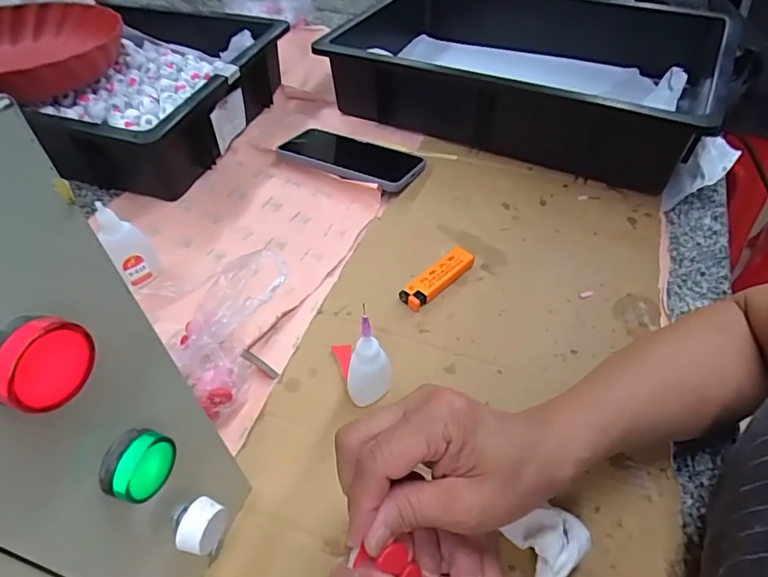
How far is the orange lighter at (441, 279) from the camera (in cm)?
44.8
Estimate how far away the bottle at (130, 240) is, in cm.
43.5
